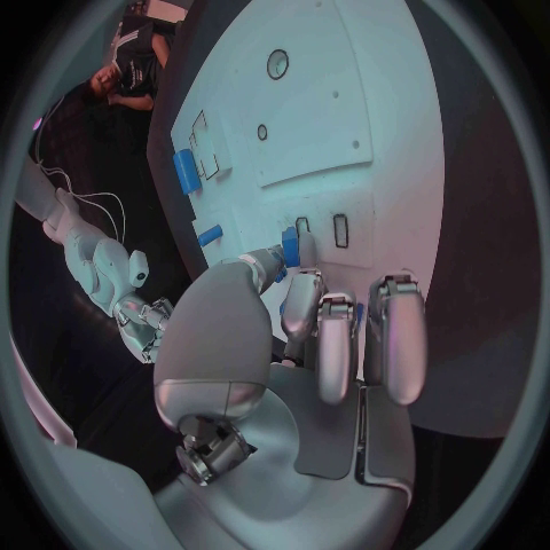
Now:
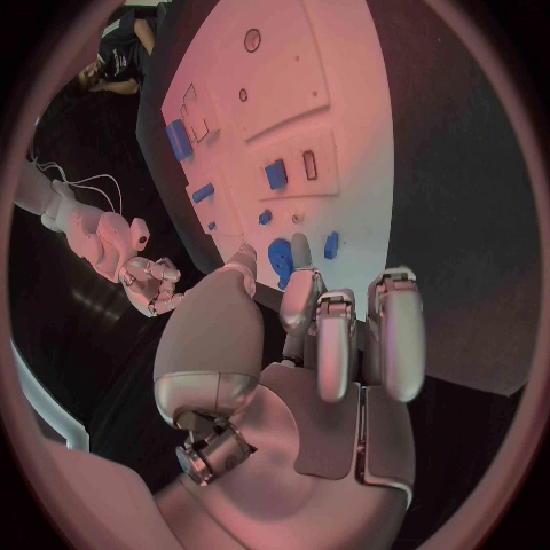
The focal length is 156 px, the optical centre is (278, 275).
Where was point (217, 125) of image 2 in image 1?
[229, 162]
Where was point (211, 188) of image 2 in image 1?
[219, 230]
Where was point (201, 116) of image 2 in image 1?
[211, 150]
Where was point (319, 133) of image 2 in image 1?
[356, 194]
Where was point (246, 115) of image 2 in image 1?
[265, 157]
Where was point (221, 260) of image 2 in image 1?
hidden
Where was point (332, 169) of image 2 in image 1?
[368, 239]
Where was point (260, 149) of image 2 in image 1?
[280, 200]
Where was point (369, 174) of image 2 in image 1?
[409, 249]
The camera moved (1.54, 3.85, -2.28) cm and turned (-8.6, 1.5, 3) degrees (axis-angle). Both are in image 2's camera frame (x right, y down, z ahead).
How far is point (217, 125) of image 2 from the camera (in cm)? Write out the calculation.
Match in image 1: (229, 162)
Lens distortion: too large to triangulate
Depth ≈ 17.1 cm
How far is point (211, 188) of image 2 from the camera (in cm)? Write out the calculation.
Match in image 1: (219, 230)
Lens distortion: too large to triangulate
Depth ≈ 24.2 cm
